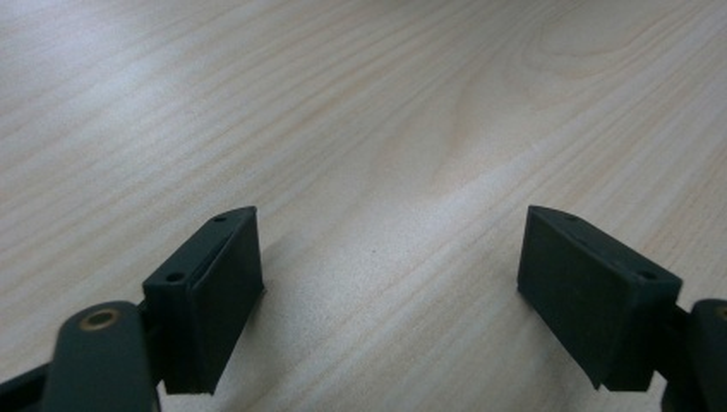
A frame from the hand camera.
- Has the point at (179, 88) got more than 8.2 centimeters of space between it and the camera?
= Yes
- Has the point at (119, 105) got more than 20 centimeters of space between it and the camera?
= No
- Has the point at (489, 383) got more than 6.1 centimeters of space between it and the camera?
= Yes
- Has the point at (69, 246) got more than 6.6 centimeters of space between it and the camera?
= Yes
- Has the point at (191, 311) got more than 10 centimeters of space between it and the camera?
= No
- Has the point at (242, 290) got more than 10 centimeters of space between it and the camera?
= No
